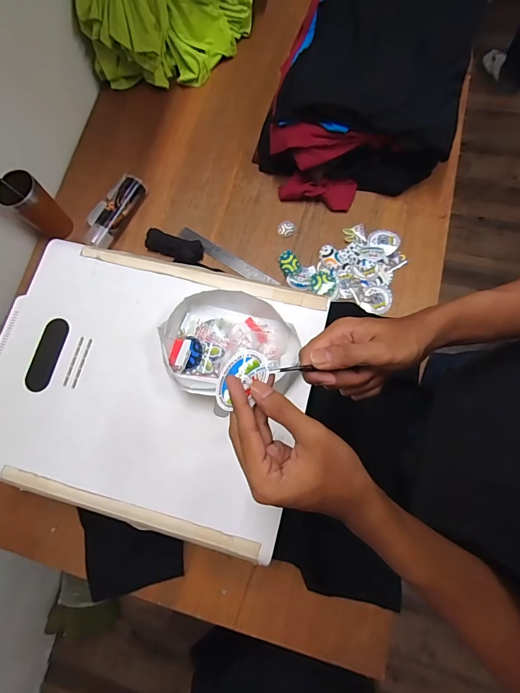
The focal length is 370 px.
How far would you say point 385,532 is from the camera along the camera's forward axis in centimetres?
28.7

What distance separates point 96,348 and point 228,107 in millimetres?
683

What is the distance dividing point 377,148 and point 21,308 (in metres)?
0.713

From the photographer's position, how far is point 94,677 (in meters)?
1.355

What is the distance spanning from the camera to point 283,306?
583 mm

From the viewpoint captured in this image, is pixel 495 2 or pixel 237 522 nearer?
pixel 237 522

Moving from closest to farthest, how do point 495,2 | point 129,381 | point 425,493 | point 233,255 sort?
point 425,493, point 129,381, point 233,255, point 495,2

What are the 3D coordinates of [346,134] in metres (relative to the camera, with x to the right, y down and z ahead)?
(0.164, -0.403, 0.702)

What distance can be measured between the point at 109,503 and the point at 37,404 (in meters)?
0.196

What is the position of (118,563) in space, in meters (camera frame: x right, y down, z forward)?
(-0.251, 0.386, 0.656)

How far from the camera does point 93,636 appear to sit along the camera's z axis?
1.376 metres

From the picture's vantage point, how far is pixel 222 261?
0.794m

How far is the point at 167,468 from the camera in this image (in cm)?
54.6

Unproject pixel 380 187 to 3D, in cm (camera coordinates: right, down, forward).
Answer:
(25.7, -33.9, 78.9)

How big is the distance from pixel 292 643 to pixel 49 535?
0.480 metres

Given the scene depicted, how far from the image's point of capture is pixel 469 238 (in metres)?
1.565

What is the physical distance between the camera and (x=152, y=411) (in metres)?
0.570

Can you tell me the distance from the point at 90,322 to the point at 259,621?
56.8 centimetres

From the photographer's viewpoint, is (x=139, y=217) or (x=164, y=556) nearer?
(x=164, y=556)

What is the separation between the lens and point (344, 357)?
1.057ft

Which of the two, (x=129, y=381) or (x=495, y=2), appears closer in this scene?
(x=129, y=381)

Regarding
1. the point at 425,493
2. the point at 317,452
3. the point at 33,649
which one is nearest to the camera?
the point at 317,452

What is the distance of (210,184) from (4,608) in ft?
5.578
